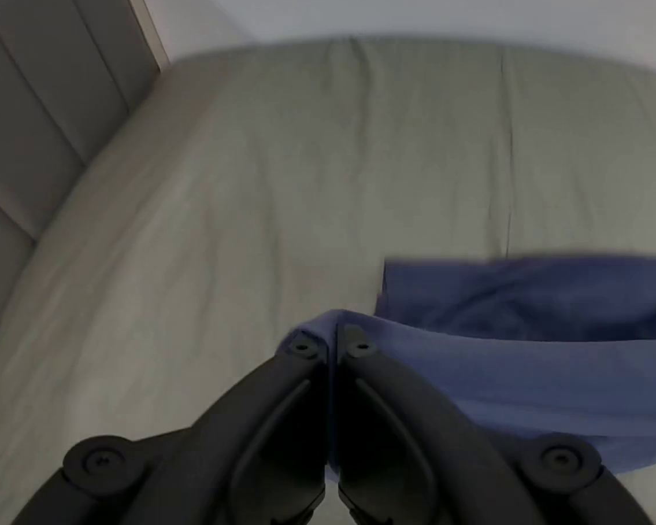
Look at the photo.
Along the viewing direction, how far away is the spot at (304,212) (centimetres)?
roughly 33.7 centimetres
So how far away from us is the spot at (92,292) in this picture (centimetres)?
roughly 32.4 centimetres
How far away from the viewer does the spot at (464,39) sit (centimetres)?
roughly 50.0 centimetres
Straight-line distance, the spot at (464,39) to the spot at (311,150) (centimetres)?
roughly 42.8 centimetres
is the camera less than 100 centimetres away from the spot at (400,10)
yes
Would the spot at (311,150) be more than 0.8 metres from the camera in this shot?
no
